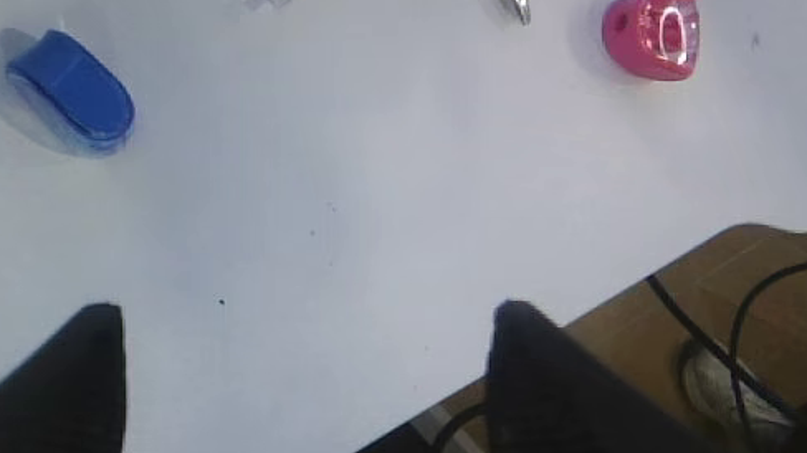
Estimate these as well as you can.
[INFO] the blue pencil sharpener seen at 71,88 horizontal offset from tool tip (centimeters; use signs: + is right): -6
